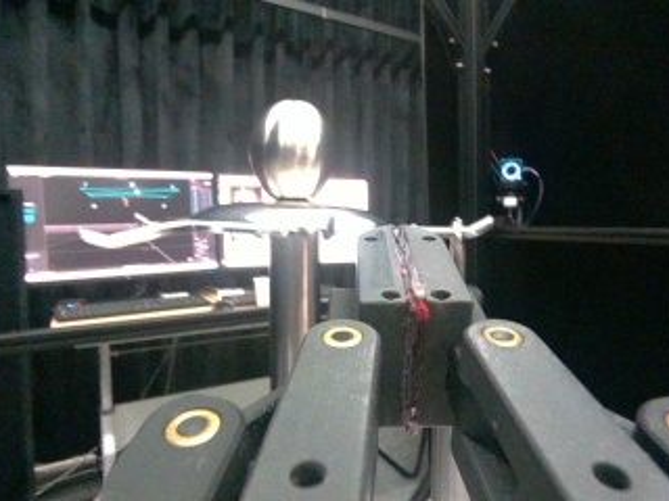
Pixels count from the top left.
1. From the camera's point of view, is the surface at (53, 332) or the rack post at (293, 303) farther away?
Looks like the surface at (53, 332).
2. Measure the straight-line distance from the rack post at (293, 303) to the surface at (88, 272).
approx 1.44 m
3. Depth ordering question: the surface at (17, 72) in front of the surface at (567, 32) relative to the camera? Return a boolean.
False
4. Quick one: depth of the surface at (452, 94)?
Somewhere near 1.52 m.
